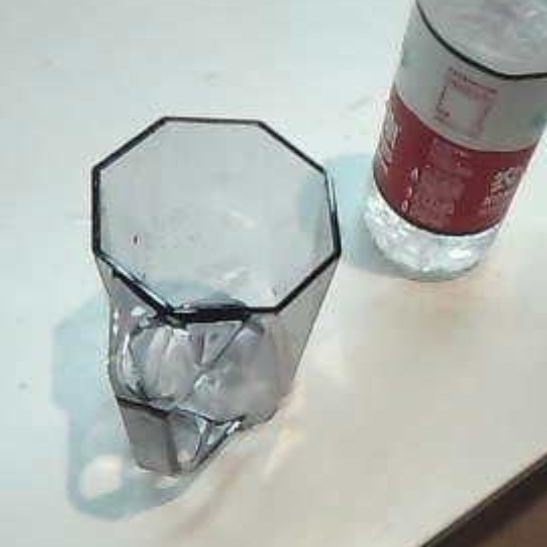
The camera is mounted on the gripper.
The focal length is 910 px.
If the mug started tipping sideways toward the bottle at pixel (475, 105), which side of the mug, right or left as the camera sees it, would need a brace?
Right.
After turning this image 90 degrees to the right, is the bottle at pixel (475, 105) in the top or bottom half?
Bottom.
